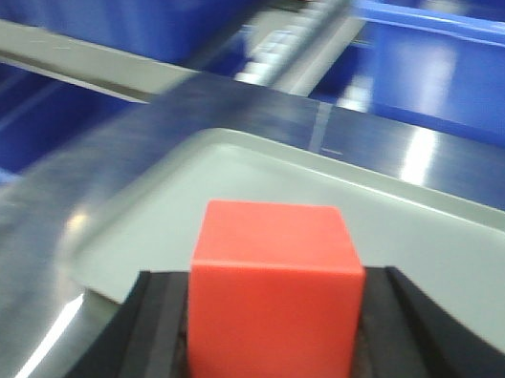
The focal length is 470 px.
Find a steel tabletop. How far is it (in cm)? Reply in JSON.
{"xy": [18, 237], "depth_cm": 41.0}
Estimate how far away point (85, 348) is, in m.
0.320
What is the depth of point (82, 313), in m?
0.350
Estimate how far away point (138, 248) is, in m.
0.403
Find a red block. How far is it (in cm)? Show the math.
Location: (275, 298)
Endpoints: (187, 301), (359, 309)
Span in the image = √((359 - 187)² + (309 - 301)²) = 172 px
Real span ≈ 3.4 cm
Distance = focal length · real span / span in the image = 470 · 3.4 / 172 = 9.3 cm
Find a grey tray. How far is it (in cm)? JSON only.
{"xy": [439, 237], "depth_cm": 41.5}
